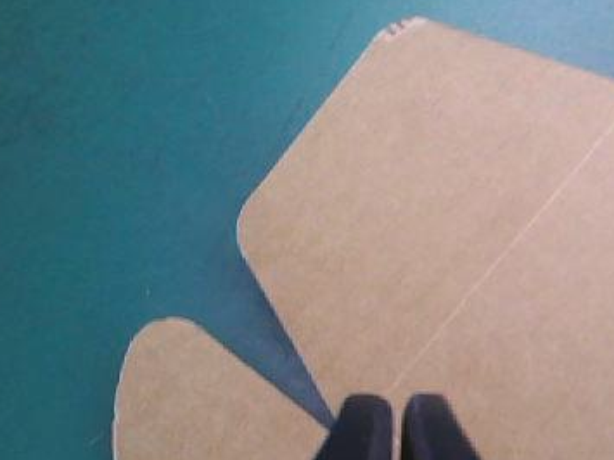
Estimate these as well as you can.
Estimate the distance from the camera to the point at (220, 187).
42.3 cm.
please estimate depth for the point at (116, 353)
40.3 cm.
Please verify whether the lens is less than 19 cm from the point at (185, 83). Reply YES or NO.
NO.
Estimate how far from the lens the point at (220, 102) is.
43.7 cm.
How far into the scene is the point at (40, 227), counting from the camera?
42.7 cm.
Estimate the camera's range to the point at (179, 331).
40.0 cm.
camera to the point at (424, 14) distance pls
43.7 cm.
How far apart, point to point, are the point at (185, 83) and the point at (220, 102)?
2.1 cm.
